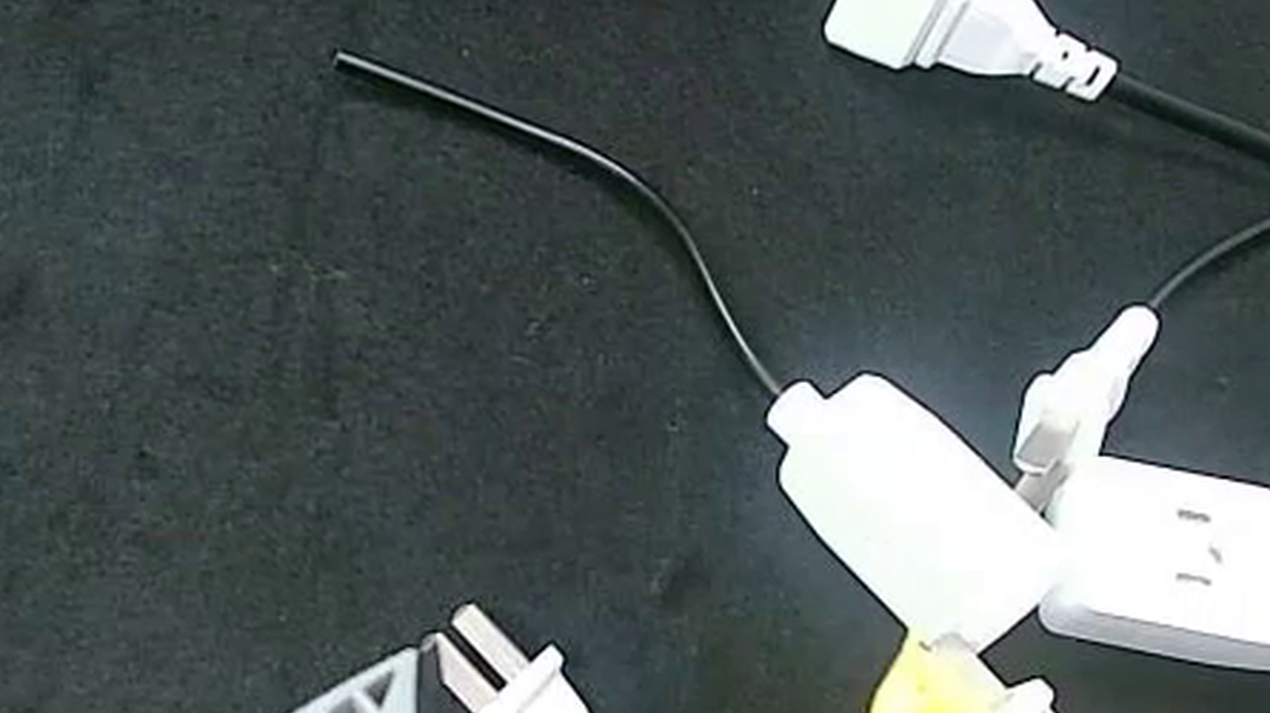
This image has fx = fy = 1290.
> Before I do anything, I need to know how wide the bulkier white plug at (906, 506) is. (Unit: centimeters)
3.1 cm
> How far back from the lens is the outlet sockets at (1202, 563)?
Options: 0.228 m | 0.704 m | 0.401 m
0.228 m
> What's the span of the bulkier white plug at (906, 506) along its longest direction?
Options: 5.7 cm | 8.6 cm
5.7 cm
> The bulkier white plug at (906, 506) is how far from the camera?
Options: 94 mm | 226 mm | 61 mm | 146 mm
226 mm
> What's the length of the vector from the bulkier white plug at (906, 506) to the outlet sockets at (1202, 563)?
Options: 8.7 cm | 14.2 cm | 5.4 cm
5.4 cm
